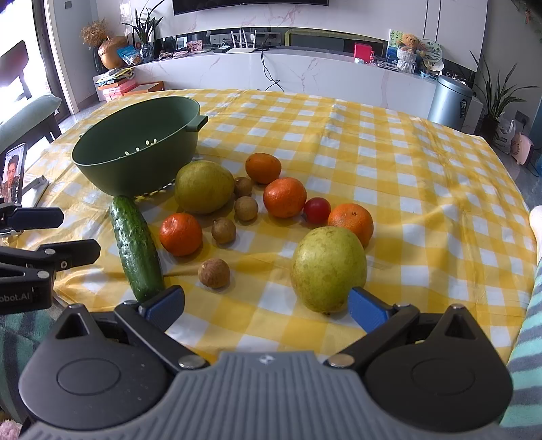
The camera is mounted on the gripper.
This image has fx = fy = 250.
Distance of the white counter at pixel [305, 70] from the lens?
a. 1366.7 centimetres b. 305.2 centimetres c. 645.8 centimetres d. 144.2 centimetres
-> d
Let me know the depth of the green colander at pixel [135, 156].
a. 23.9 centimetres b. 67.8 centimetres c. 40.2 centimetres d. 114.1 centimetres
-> a
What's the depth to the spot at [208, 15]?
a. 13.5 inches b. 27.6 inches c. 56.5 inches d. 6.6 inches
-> c
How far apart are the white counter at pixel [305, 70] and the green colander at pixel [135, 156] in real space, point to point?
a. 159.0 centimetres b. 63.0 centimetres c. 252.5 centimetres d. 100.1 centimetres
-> a
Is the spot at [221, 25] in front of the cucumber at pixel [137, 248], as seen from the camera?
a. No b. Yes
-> a
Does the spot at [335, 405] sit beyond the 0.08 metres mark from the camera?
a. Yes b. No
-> b
